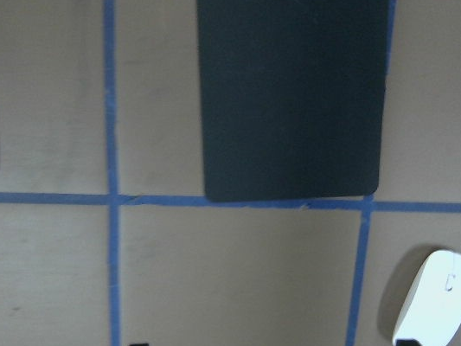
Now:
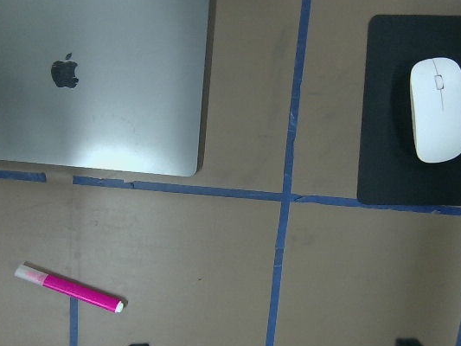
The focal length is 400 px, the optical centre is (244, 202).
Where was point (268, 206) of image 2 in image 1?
[92, 212]
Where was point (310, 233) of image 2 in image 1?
[150, 242]
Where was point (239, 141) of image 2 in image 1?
[41, 129]
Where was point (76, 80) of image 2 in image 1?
out of view
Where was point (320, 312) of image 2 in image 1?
[175, 338]
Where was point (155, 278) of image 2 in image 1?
out of view
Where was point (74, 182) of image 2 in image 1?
out of view
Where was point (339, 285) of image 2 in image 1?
[195, 303]
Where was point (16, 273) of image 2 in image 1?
out of view
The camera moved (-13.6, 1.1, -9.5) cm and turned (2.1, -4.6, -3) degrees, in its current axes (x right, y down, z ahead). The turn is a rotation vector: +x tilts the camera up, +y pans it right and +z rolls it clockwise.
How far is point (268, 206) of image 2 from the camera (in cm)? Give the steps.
Same point in image 1: (92, 212)
Lens distortion: small
With the camera's turn undone = (92, 212) rotated by (-2.1, 4.6, 3) degrees = (127, 219)
Shift in x = 127 - 268 = -141 px
Pixels from centre = 127 - 244 = -117 px
Depth = (focal length * move right - pixels from centre * move ahead) / shift = (400 * (-13.6) - (-117) * (-9.5)) / (-141) = (-5440 - 1111.5) / (-141) = -6551.5 / (-141) = 46.5 cm
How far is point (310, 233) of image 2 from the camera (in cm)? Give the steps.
Same point in image 1: (150, 242)
Lens distortion: small
With the camera's turn undone = (150, 242) rotated by (-2.1, 4.6, 3) degrees = (181, 252)
Shift in x = 181 - 310 = -129 px
Pixels from centre = 181 - 244 = -63 px
Depth = (focal length * move right - pixels from centre * move ahead) / shift = (400 * (-13.6) - (-63) * (-9.5)) / (-129) = (-5440 - 598.5) / (-129) = -6038.5 / (-129) = 46.8 cm
